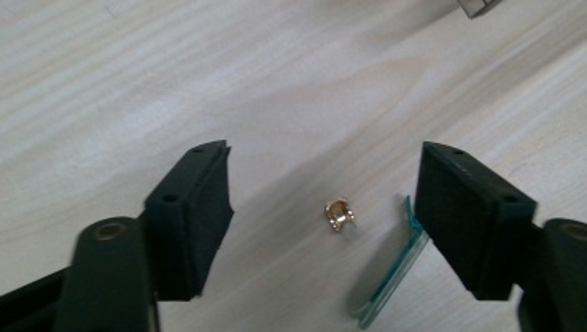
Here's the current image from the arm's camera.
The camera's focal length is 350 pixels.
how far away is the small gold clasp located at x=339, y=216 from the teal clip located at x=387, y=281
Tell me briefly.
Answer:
About 3.1 cm.
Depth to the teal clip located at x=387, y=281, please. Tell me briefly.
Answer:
13.3 cm or so.
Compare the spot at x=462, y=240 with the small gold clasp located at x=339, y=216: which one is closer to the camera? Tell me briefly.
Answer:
The spot at x=462, y=240 is closer.
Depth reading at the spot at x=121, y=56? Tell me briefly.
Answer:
Depth: 14.2 cm.
